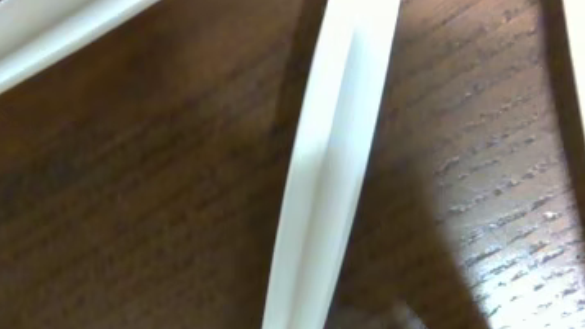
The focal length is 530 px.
Let me know the depth of point (181, 5).
[A] 8 centimetres
[B] 4 centimetres
A
Now find how far point (566, 94) is from point (567, 23). (in centimeters) Roughly is fine.
1 centimetre
Report the point-to-point distance between point (49, 231) and point (551, 169).
[A] 8 centimetres
[B] 14 centimetres
A
